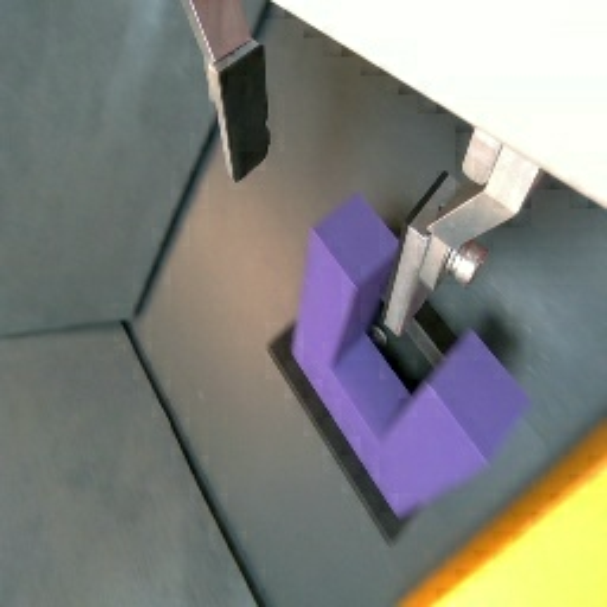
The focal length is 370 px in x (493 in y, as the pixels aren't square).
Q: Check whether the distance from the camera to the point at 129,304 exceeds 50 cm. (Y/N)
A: N.
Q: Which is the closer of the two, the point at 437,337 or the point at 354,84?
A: The point at 437,337.
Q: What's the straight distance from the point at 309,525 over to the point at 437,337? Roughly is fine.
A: 16 cm.
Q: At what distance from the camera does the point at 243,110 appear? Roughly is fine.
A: 15 cm.
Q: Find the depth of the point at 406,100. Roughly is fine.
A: 23 cm.
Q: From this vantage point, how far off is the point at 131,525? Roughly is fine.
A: 32 cm.
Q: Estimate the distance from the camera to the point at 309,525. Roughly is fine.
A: 28 cm.
